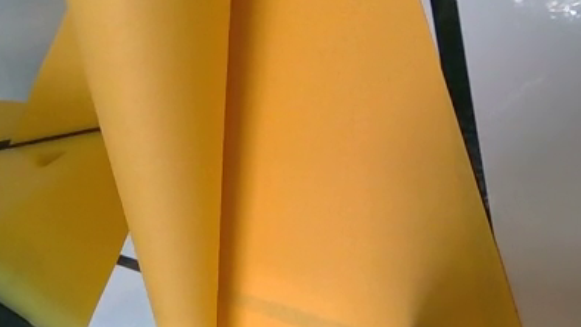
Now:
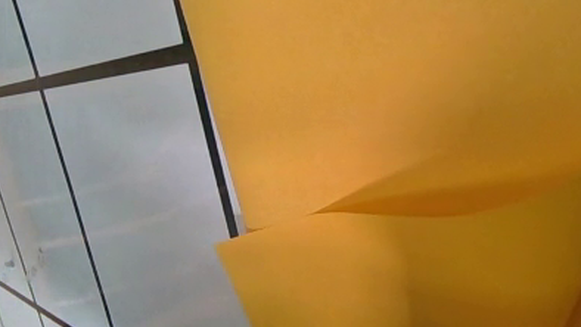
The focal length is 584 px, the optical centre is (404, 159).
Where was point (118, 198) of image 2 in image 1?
[4, 46]
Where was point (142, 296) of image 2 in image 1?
hidden
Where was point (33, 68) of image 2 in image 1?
out of view
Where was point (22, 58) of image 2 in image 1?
out of view
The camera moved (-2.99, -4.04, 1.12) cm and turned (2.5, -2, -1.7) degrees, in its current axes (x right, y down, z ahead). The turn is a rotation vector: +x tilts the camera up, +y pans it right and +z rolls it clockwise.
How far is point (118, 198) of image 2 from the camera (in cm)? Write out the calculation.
Match in image 1: (4, 46)
Lens distortion: small
Corrected for the turn = (4, 46) rotated by (-2.5, 2, 1.7) degrees = (39, 63)
Parallax in y = 63 − 198 = -135 px
Pixels from centre = 63 − 159 = -96 px
Depth = (focal length × move down − pixels from centre × move ahead) / parallax = (584 × (-4.04) − (-96) × 1.12) / (-135) = (-2359.36 − (-107.52)) / (-135) = -2251.84 / (-135) = 16.7 cm
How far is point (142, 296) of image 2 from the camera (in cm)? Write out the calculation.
Match in image 1: hidden, so can't triangulate
Estimated depth ≈ 17.5 cm
